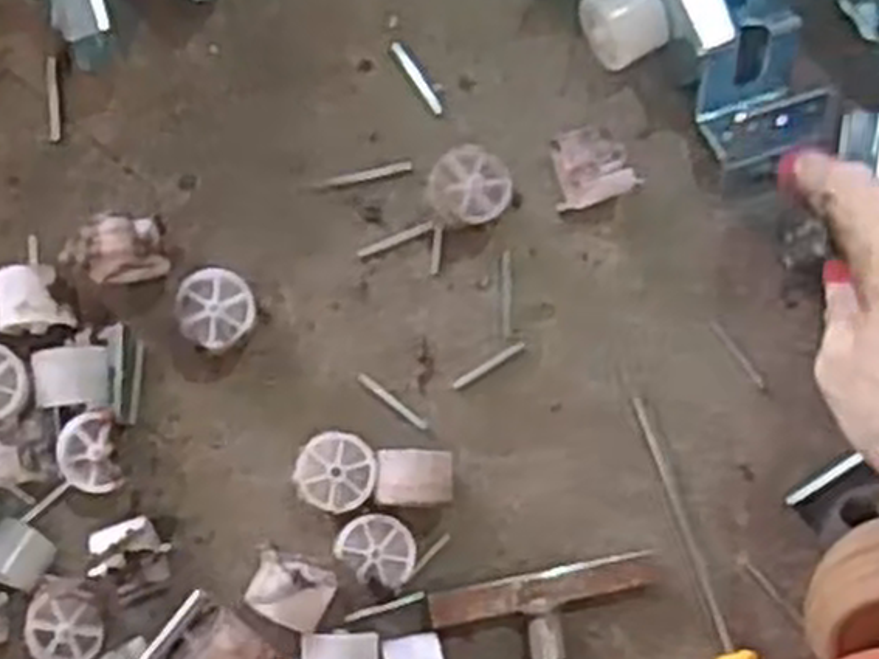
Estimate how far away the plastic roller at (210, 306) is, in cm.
55.7
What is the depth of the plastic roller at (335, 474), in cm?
55.7
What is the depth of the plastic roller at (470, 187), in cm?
55.9
